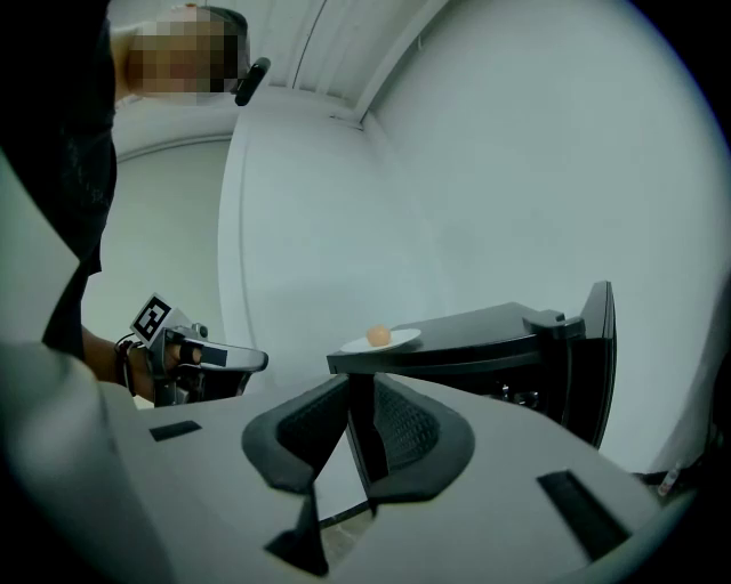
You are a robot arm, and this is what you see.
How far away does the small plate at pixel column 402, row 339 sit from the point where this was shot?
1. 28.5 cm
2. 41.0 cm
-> 1.
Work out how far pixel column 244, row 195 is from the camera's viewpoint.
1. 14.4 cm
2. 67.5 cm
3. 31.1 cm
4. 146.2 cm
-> 2.
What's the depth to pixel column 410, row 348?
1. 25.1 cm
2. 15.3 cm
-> 1.
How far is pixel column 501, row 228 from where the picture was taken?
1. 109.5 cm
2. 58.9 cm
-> 2.
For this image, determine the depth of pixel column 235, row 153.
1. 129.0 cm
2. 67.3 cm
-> 2.
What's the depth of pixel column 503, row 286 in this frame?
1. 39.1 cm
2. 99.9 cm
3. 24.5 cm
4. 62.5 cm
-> 4.
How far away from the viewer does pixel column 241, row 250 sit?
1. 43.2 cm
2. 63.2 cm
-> 2.
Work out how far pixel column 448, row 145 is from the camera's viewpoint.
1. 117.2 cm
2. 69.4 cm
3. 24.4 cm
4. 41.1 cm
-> 2.
